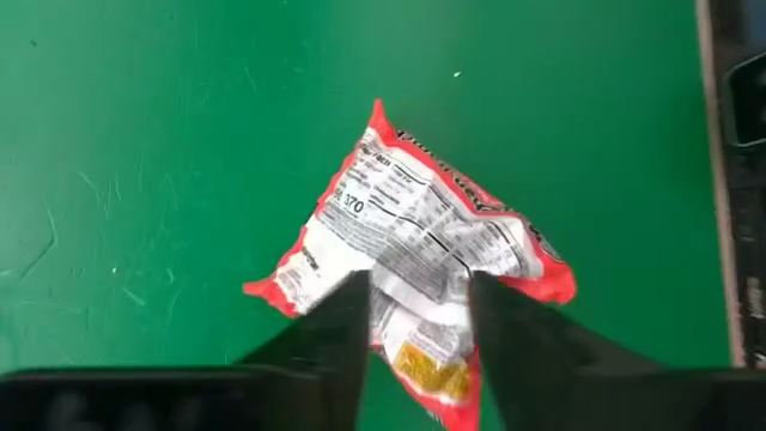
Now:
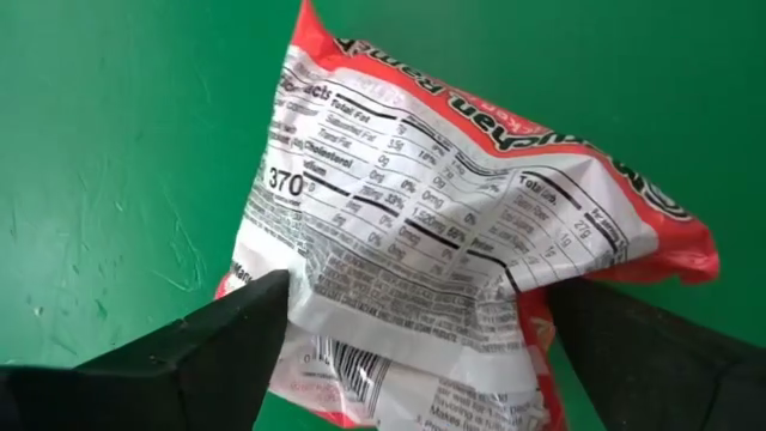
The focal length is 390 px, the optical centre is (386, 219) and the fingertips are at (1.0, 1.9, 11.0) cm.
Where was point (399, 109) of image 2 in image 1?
[427, 179]
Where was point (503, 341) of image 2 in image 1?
[458, 301]
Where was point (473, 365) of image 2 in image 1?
[441, 311]
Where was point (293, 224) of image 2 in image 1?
[353, 227]
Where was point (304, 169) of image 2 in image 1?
[370, 199]
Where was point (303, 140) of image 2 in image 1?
[372, 184]
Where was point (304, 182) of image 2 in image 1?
[365, 206]
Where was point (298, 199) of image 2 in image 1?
[358, 214]
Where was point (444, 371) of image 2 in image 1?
[426, 313]
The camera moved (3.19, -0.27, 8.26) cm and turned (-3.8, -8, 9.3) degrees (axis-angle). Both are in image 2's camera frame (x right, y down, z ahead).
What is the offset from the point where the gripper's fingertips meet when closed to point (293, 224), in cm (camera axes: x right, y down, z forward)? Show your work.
In image 1: (353, 227)
Lens distortion: small
Without the rotation = (353, 227) rotated by (3.8, 8, -9.3) degrees = (407, 202)
Disparity in x = 407 - 293 = 114 px
Pixels from centre = 407 - 386 = 21 px
Depth = (focal length * move right - pixels from centre * move ahead) / disparity = (390 * 3.19 - 21 * 8.26) / 114 = (1244.1 - 173.46) / 114 = 1070.64 / 114 = 9.4 cm
Right of the camera = (x - centre x) * depth / focal length = (293 - 386) * 9.4 / 390 = -2.2 cm
Down from the camera = (y - centre y) * depth / focal length = (224 - 219) * 9.4 / 390 = 0.1 cm
From the fingertips = (right, down, depth) - fingertips = (-2.2, 0.1, 9.4) - (1.0, 1.9, 11.0) = (-3.2, -1.8, -1.6) cm
Is that point where the fingertips would close? no
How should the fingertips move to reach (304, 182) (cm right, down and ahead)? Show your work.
In image 1: (365, 206)
Lens distortion: small
Without the rotation = (365, 206) rotated by (3.8, 8, -9.3) degrees = (415, 179)
Disparity in x = 415 - 304 = 111 px
Pixels from centre = 415 - 386 = 29 px
Depth = (focal length * move right - pixels from centre * move ahead) / disparity = (390 * 3.19 - 29 * 8.26) / 111 = (1244.1 - 239.54) / 111 = 1004.56 / 111 = 9.1 cm
Right of the camera = (x - centre x) * depth / focal length = (304 - 386) * 9.1 / 390 = -1.9 cm
Down from the camera = (y - centre y) * depth / focal length = (182 - 219) * 9.1 / 390 = -0.9 cm
From the fingertips = (right, down, depth) - fingertips = (-1.9, -0.9, 9.1) - (1.0, 1.9, 11.0) = (-2.9, -2.8, -1.9) cm
Is that point where the fingertips would close? no
